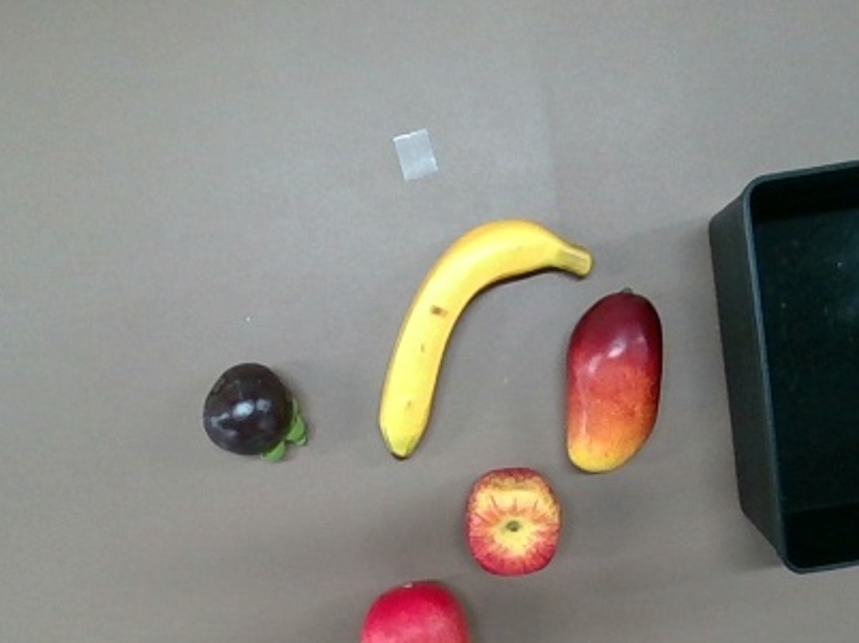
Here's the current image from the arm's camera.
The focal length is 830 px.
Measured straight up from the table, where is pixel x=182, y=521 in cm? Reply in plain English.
It's 0.0 centimeters up.
